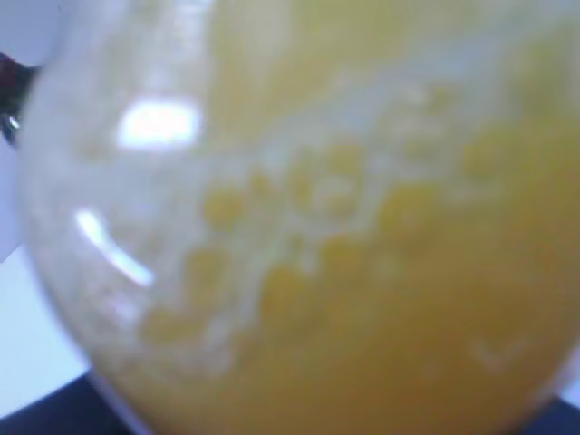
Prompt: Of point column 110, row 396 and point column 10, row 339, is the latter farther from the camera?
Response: Yes

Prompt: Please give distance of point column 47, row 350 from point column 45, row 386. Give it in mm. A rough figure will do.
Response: 30

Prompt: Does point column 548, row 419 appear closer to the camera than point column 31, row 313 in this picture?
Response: Yes

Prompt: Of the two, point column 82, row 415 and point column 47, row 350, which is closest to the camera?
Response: point column 82, row 415

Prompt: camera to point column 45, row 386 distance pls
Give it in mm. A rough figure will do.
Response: 362

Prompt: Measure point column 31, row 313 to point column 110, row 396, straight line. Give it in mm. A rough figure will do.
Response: 400

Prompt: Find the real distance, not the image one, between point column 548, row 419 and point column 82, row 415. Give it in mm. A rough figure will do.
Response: 68

